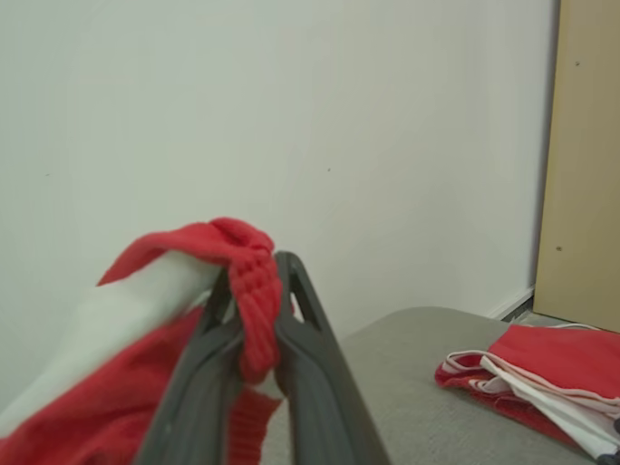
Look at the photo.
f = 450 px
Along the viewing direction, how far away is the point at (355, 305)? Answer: roughly 0.77 m
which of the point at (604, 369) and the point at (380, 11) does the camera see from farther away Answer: the point at (380, 11)
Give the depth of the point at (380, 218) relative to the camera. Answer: roughly 0.80 m
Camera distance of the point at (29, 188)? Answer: roughly 0.39 m
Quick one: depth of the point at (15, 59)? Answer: roughly 0.37 m
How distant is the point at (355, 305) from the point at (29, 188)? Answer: roughly 0.53 m
